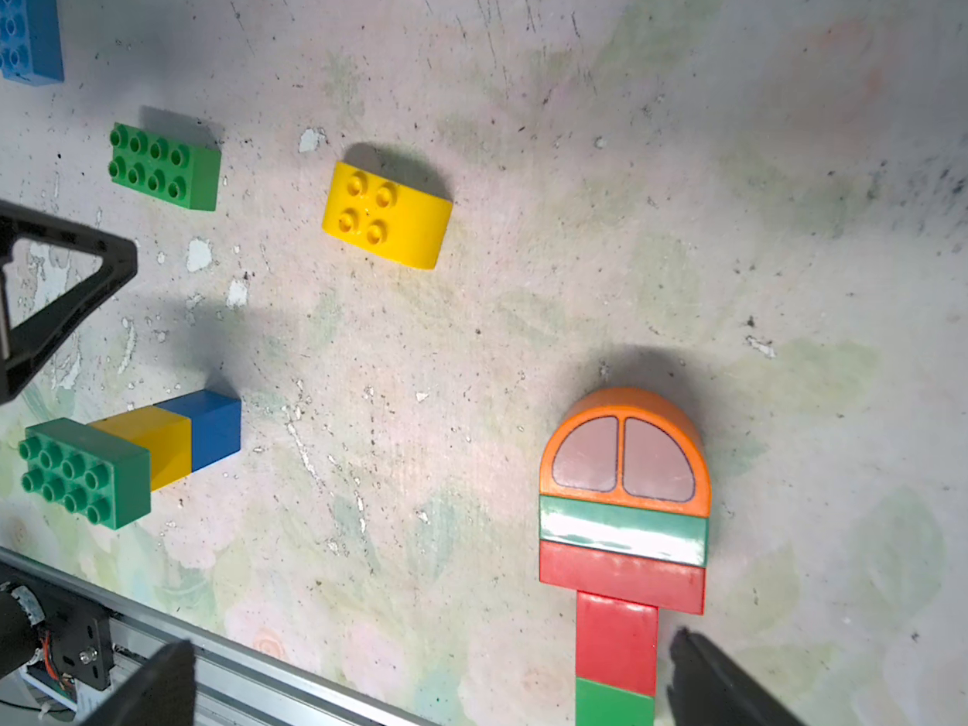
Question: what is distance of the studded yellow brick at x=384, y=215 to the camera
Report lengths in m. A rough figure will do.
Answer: 0.24 metres

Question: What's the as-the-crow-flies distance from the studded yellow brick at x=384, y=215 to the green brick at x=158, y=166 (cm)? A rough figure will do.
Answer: 15 centimetres

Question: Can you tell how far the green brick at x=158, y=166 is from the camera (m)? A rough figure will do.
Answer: 0.29 metres

